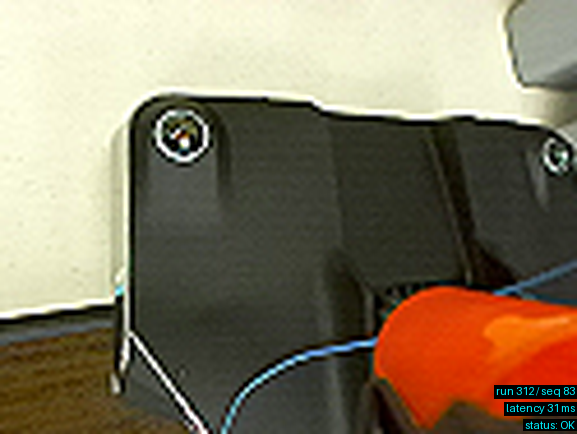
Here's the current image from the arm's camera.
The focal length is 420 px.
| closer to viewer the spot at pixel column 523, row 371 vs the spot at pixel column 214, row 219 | the spot at pixel column 523, row 371 |
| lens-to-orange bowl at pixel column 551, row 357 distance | 13.4 cm |
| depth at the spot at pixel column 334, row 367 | 41.7 cm |
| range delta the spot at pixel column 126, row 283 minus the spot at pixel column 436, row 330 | 26.1 cm |
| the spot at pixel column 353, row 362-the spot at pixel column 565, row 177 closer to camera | the spot at pixel column 353, row 362 |
